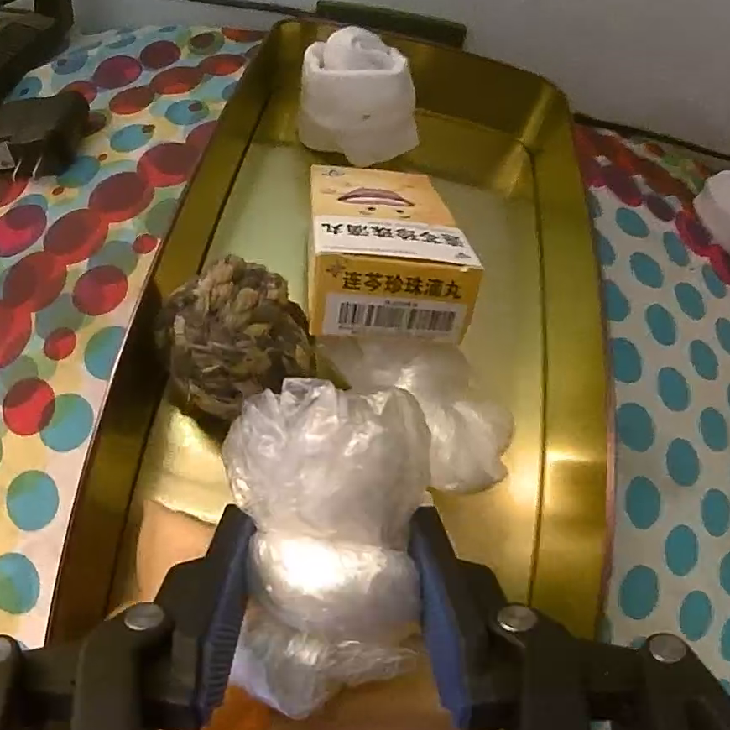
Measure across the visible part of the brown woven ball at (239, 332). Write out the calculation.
Actual span ~ 4.3 cm
Edge pixels: (168, 371), (293, 303)
Span in the image = sqrt((293 - 168)**2 + (371 - 303)**2) = 142 px
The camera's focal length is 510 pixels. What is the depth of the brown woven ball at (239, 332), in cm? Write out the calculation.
Distance = focal length * actual span / span in the image = 510 * 4.3 / 142 = 15.4 cm
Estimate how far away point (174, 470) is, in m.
0.18
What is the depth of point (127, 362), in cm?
14.2
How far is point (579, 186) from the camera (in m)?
0.19
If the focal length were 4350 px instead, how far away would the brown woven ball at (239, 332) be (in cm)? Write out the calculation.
Distance = focal length * actual span / span in the image = 4350 * 4.3 / 142 = 131.7 cm
